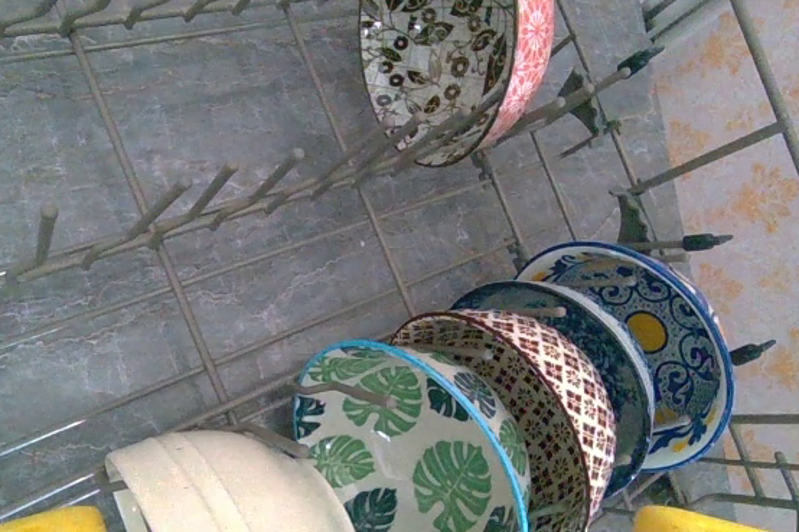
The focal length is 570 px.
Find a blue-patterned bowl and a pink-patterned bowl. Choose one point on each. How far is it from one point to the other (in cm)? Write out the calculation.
Blue-patterned bowl: at (665, 312), depth ≈ 29.0 cm
Pink-patterned bowl: at (450, 46), depth ≈ 30.4 cm
Offset in the image plane ≈ 18.1 cm
Depth offset = 30.4 − 29.0 = 1.4 cm
Straight-line distance = √(offset in the image plane² + depth offset²) = √(18.1² + 1.4²) = 18.2 cm
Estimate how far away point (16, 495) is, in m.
0.245
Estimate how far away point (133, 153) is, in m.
0.292
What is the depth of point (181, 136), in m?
0.304
